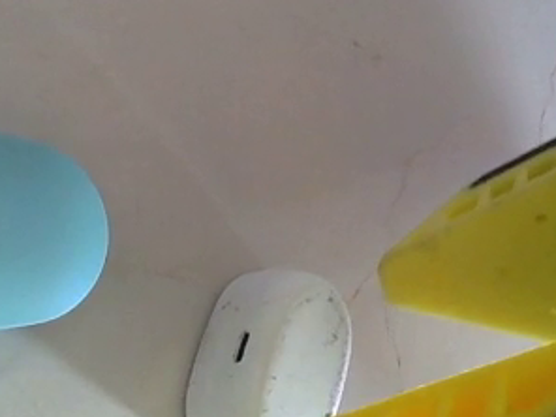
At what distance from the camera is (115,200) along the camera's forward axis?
19.9cm

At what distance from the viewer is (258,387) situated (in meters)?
0.19

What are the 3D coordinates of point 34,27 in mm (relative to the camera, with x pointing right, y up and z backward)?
(-61, 46, -188)

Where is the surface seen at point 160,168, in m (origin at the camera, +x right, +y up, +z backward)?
(-0.033, 0.011, -0.210)

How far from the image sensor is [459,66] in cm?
32.3

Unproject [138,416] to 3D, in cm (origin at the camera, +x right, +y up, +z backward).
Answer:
(-3.7, -5.5, -19.7)

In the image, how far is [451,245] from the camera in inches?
7.68

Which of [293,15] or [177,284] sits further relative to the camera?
[293,15]

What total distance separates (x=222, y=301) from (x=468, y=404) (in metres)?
0.11

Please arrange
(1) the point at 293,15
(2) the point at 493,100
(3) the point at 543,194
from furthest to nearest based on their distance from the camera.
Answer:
(2) the point at 493,100 → (1) the point at 293,15 → (3) the point at 543,194

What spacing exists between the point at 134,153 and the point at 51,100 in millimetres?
27

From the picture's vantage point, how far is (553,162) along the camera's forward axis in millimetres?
185

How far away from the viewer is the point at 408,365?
0.914ft

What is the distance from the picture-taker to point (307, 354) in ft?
0.67

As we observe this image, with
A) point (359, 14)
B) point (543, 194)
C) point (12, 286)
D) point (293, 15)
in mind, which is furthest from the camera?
point (359, 14)

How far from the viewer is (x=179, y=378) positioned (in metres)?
0.21

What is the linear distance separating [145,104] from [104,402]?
8.2cm

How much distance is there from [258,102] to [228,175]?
28 millimetres

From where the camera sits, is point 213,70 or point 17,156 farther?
point 213,70

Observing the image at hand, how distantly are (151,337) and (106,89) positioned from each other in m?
0.07

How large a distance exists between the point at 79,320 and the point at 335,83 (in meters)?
0.13

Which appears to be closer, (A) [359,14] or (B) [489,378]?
(B) [489,378]

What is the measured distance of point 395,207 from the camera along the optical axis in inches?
11.11
